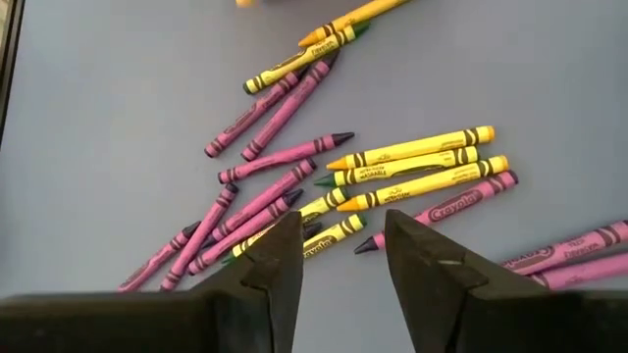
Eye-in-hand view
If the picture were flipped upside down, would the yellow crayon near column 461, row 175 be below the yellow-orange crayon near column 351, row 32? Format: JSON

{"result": "no"}

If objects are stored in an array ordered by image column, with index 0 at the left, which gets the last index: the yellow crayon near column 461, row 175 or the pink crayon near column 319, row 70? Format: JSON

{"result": "the yellow crayon"}

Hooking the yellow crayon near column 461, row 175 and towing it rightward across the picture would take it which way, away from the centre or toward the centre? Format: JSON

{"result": "away from the centre"}

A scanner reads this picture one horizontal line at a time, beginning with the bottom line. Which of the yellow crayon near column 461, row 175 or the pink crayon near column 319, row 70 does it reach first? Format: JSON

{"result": "the yellow crayon"}

